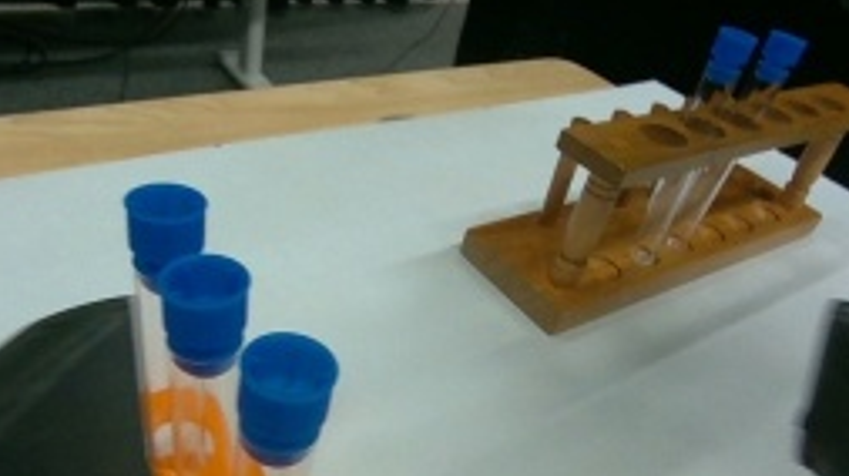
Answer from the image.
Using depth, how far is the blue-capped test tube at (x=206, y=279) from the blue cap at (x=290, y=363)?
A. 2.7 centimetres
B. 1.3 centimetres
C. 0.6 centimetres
A.
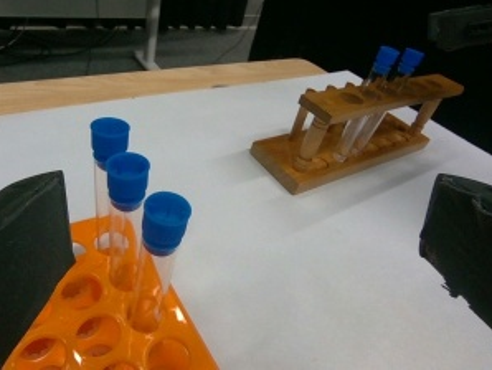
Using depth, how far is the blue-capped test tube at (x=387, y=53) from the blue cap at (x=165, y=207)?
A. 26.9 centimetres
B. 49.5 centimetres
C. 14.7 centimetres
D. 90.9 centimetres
A.
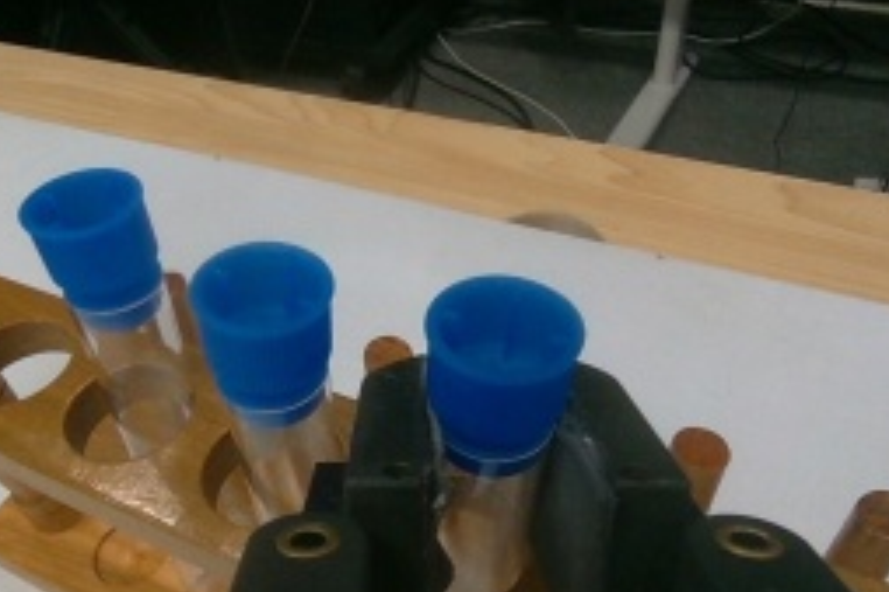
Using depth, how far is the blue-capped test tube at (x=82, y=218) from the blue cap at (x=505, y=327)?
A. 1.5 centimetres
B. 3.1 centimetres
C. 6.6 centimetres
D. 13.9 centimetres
C.
